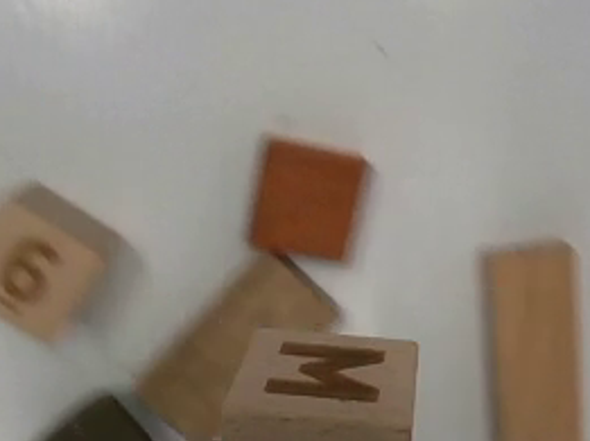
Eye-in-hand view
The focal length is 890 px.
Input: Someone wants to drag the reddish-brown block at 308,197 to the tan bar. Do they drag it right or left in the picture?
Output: Right.
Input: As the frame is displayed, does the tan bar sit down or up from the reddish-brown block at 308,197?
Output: Down.
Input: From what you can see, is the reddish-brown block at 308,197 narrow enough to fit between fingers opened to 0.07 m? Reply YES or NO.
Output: YES.
